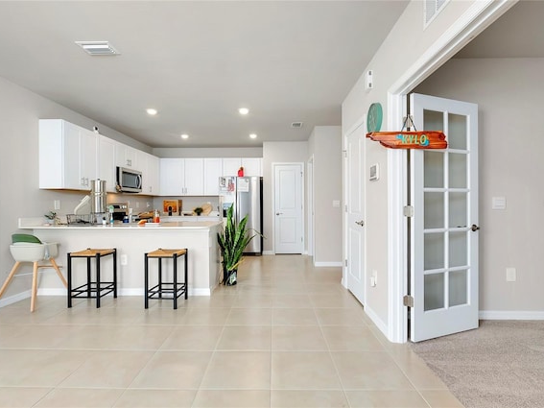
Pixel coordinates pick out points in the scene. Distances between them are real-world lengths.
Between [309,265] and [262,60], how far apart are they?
3639mm

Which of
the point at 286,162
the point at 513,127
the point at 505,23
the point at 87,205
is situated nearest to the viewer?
the point at 505,23

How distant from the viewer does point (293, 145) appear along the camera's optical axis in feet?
21.6

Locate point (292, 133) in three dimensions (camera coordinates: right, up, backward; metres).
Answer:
(0.38, 1.35, -5.90)

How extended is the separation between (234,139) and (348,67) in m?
3.63

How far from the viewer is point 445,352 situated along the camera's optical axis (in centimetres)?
226

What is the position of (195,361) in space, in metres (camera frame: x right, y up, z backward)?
(-0.53, -1.09, -2.13)

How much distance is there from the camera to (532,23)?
2.34 meters

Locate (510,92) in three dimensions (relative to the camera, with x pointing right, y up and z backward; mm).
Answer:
(2260, 1054, -2925)

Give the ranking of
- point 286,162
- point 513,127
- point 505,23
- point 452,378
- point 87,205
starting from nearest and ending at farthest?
point 452,378, point 505,23, point 513,127, point 87,205, point 286,162

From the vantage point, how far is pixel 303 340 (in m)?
2.47

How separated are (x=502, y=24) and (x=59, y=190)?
5.09m

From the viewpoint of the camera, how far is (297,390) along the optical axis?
70.7 inches

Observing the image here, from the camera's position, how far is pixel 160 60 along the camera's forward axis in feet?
9.46

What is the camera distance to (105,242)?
3785mm

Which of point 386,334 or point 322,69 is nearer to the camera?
point 386,334

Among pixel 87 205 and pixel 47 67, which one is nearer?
pixel 47 67

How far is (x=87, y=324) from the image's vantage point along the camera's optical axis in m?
2.81

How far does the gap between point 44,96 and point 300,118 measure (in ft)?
11.4

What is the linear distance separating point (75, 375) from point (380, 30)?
329 centimetres

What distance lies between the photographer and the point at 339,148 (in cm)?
539

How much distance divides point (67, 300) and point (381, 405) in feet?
11.1
